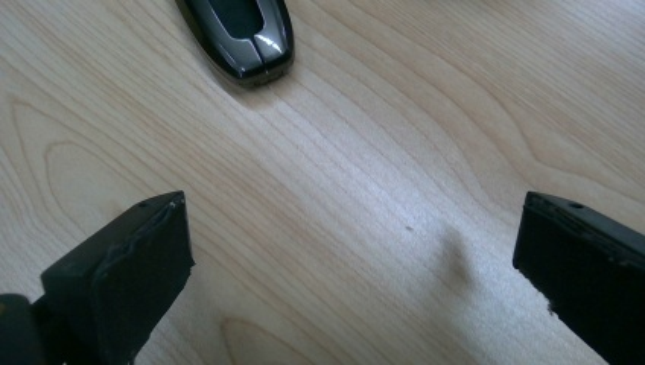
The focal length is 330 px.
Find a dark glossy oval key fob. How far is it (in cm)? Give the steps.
Pixel: (242, 31)
Edge pixels: (200, 43), (292, 43)
Apparent span = 292 - 200 = 92 px
Real span ≈ 3.6 cm
Distance = focal length * real span / apparent span = 330 * 3.6 / 92 = 12.9 cm
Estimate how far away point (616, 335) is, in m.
0.062
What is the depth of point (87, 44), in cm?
14.4
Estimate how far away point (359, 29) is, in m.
0.144
